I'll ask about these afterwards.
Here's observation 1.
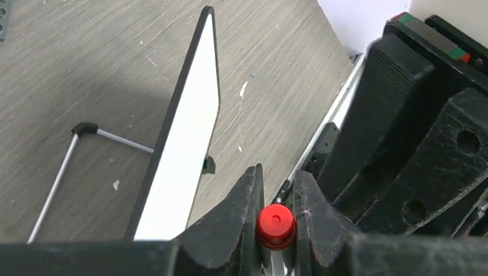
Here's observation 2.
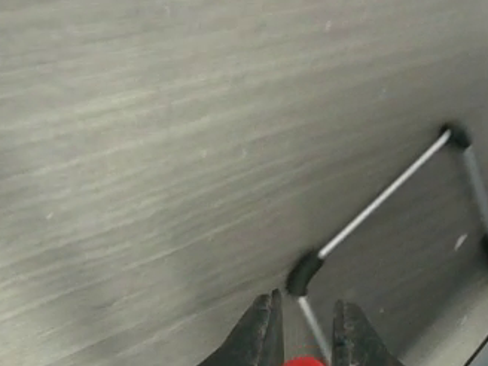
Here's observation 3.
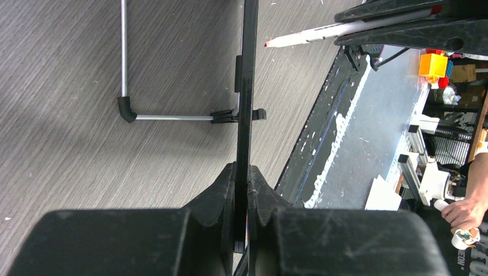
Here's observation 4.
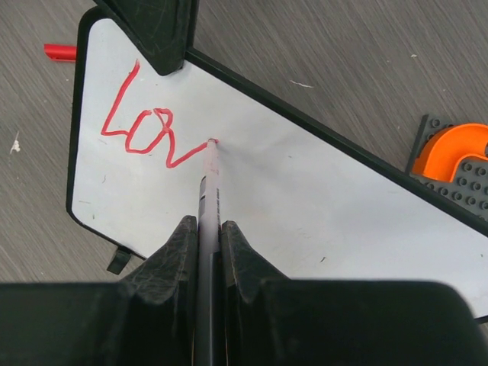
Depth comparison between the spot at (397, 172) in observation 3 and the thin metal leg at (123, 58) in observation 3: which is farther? the spot at (397, 172) in observation 3
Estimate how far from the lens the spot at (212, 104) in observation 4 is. 16.8 centimetres
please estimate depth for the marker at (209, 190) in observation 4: 15.2 centimetres
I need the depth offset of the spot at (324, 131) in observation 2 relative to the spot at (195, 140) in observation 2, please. 4.4 centimetres
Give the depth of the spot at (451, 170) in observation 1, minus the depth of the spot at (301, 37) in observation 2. -18.9 centimetres
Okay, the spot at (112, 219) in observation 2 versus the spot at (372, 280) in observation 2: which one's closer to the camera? the spot at (112, 219) in observation 2
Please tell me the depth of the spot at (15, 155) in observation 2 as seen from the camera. 24.3 centimetres
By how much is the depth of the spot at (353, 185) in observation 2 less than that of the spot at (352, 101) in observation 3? 18.9 centimetres
